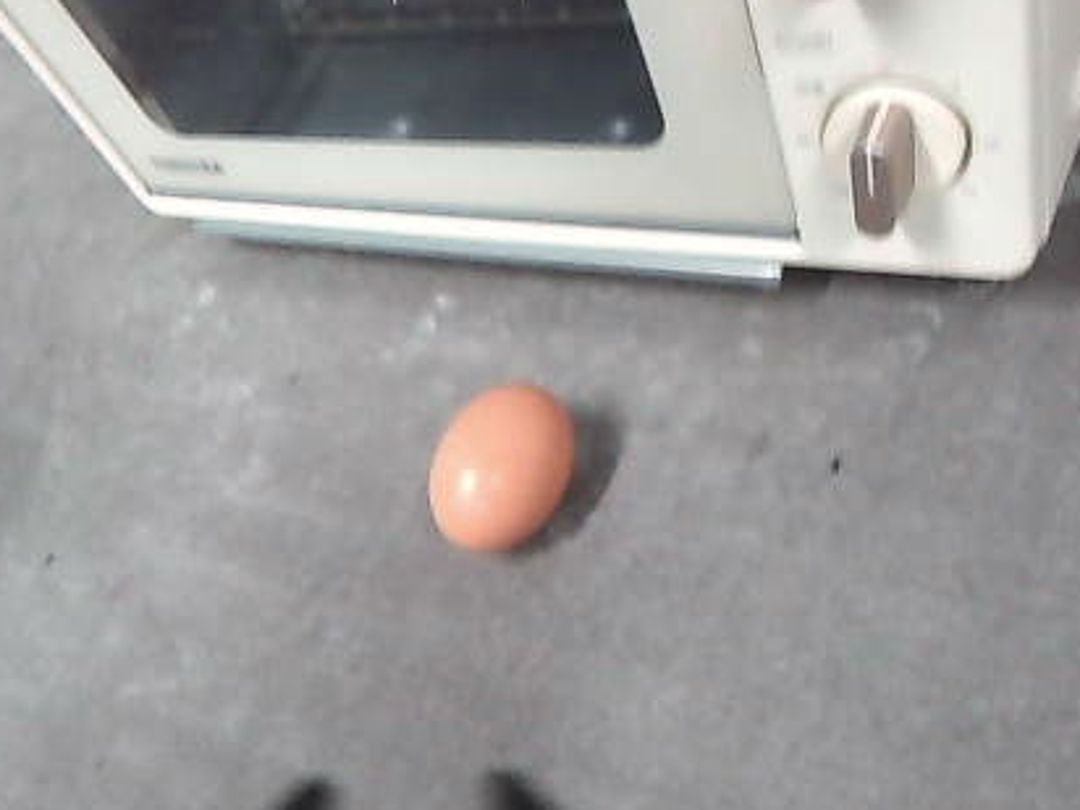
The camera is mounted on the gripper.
1. I'd like to know the width of the egg. Report lengths in meters. Number only.
0.05
2. Camera distance of the egg in meters? Number only.
0.36
